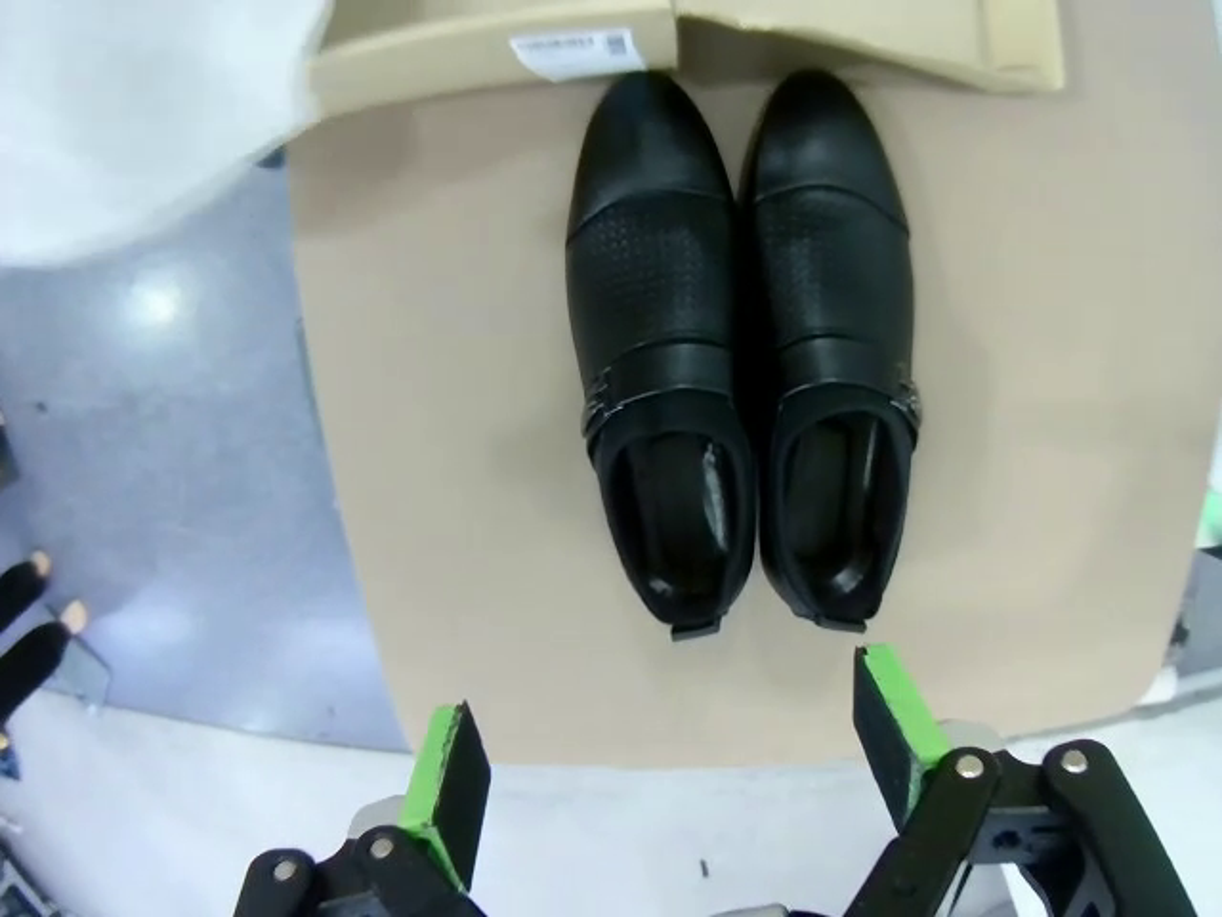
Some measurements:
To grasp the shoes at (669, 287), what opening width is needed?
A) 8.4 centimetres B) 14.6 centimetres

A

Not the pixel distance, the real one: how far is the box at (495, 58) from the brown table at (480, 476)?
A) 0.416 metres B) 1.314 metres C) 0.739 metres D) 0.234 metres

D

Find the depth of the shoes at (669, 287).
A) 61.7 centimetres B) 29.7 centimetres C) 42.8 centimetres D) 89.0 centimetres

B

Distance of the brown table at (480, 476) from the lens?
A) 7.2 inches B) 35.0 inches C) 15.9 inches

C

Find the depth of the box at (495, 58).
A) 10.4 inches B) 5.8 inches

A

